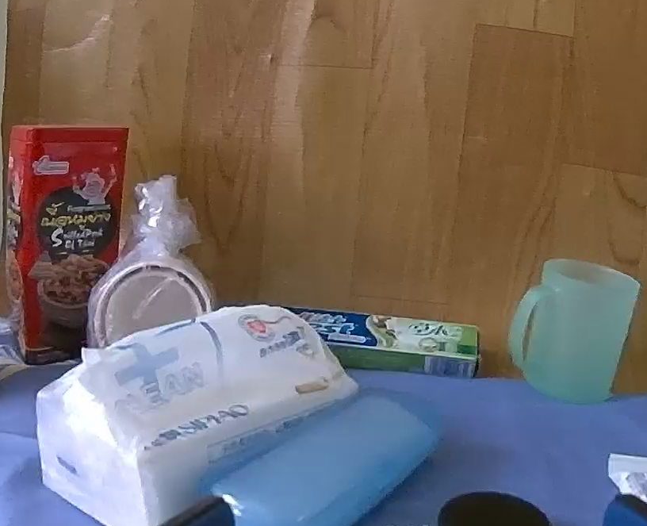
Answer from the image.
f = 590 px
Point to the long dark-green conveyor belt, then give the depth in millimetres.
Not in view.

Find a blue plastic case. Give the pixel, then the depth in millimetres.
(325, 485), 222 millimetres

